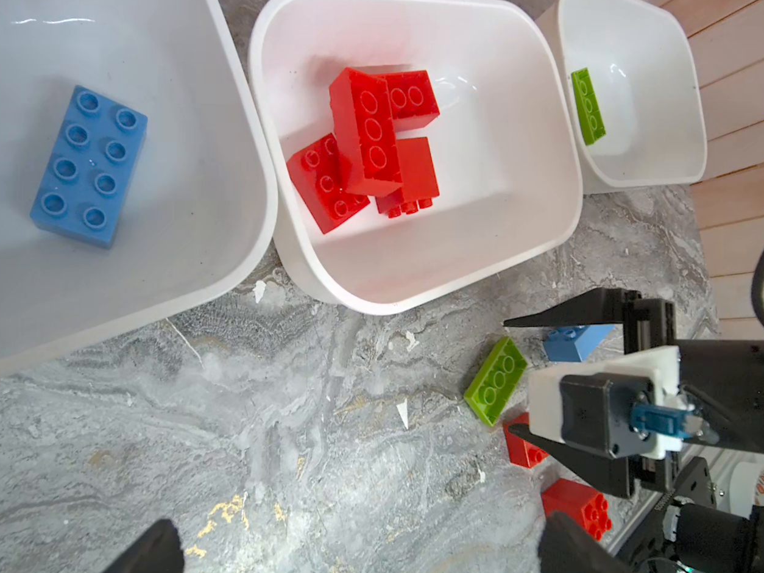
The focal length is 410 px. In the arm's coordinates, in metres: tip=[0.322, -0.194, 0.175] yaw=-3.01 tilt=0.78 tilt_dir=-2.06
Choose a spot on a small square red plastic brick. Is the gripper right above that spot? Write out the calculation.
Small square red plastic brick: pixel (312, 167)
Going straight down, the gripper lands at: (221, 435)
Error right in the picture ≈ 0.040 m
Error up in the picture ≈ 0.144 m
Picture right, in the arm's axes = (cos(yaw), sin(yaw)) = (cos(-3.01), sin(-3.01)) = (-0.991, -0.131)
Picture up, in the arm's axes = (-sin(yaw), cos(yaw)) = (0.131, -0.991)
Move = error right * picture right + error up * picture up = 0.040 * (-0.991, -0.131) + 0.144 * (0.131, -0.991) = (-0.021, -0.148) m
Target = tip + move = (0.322, -0.194) + (-0.021, -0.148) = (0.301, -0.342) m
Distance to move = sqrt((-0.021)^2 + (-0.148)^2) = 0.149 m
Lined up (within 0.02 m)? 0.149 >= 0.02, so no
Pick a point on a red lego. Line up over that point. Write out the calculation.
Red lego: pixel (361, 111)
Going straight down, the gripper lands at: (221, 435)
Error right in the picture ≈ 0.061 m
Error up in the picture ≈ 0.172 m
Picture right, in the arm's axes = (cos(yaw), sin(yaw)) = (cos(-3.01), sin(-3.01)) = (-0.991, -0.131)
Picture up, in the arm's axes = (-sin(yaw), cos(yaw)) = (0.131, -0.991)
Move = error right * picture right + error up * picture up = 0.061 * (-0.991, -0.131) + 0.172 * (0.131, -0.991) = (-0.038, -0.178) m
Target = tip + move = (0.322, -0.194) + (-0.038, -0.178) = (0.284, -0.372) m
Distance to move = sqrt((-0.038)^2 + (-0.178)^2) = 0.182 m
Lined up before the move (within 0.02 m)? 0.182 >= 0.02, so no
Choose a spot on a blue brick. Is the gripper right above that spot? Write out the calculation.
Blue brick: pixel (81, 195)
Going straight down, the gripper lands at: (221, 435)
Error right in the picture ≈ -0.071 m
Error up in the picture ≈ 0.109 m
Picture right, in the arm's axes = (cos(yaw), sin(yaw)) = (cos(-3.01), sin(-3.01)) = (-0.991, -0.131)
Picture up, in the arm's axes = (-sin(yaw), cos(yaw)) = (0.131, -0.991)
Move = error right * picture right + error up * picture up = -0.071 * (-0.991, -0.131) + 0.109 * (0.131, -0.991) = (0.085, -0.099) m
Target = tip + move = (0.322, -0.194) + (0.085, -0.099) = (0.407, -0.293) m
Distance to move = sqrt(0.085^2 + (-0.099)^2) = 0.130 m
Lined up (within 0.02 m)? 0.130 >= 0.02, so no
